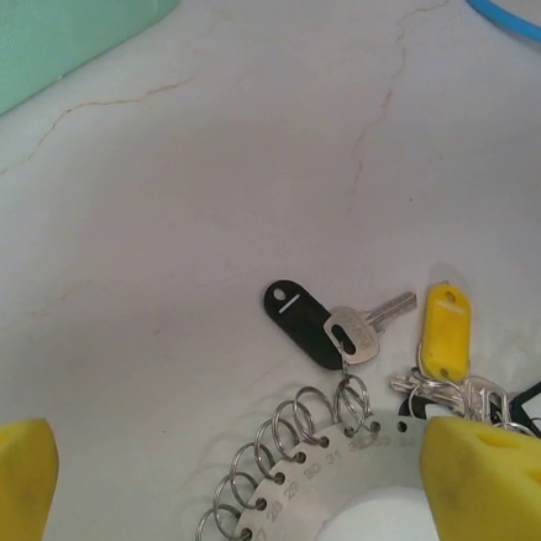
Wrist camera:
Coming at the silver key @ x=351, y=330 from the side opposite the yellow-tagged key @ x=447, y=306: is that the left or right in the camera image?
Left
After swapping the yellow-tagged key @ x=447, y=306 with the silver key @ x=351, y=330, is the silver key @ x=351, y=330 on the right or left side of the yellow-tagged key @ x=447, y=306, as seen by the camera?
Right
